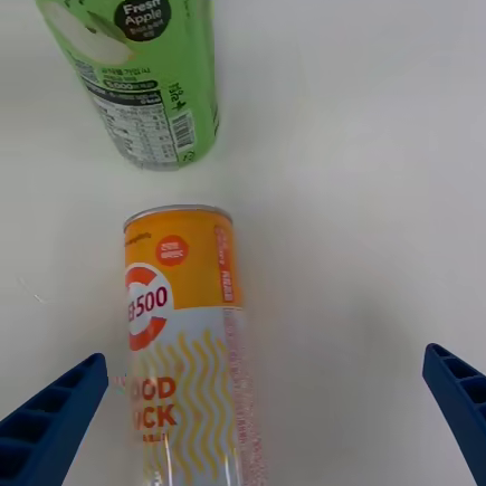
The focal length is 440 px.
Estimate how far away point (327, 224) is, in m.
0.248
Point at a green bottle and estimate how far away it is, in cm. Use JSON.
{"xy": [134, 21], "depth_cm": 14.1}
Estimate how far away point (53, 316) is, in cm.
22.3
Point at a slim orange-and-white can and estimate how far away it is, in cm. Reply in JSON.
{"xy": [189, 368], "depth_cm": 17.1}
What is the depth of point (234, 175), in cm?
25.3
